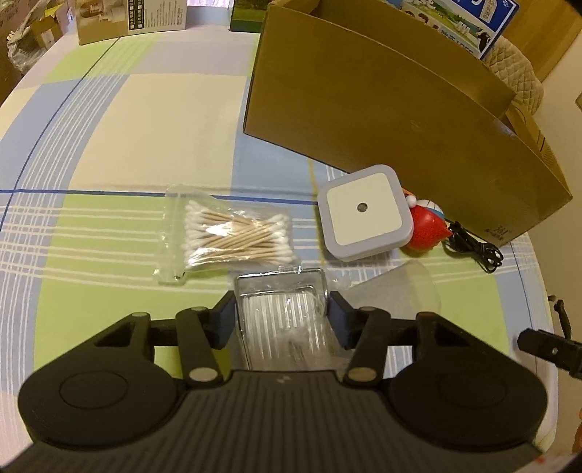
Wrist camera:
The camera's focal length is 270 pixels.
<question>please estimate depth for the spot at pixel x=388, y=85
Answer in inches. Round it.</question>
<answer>6 in</answer>
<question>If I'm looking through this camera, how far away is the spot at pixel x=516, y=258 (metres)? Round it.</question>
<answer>0.27 m</answer>
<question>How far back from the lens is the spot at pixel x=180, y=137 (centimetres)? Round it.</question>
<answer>22 cm</answer>
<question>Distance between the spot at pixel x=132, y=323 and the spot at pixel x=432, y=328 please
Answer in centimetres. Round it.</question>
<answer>11 cm</answer>
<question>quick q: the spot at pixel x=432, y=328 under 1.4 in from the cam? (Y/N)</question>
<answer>N</answer>
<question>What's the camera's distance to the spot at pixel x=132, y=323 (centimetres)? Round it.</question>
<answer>8 cm</answer>
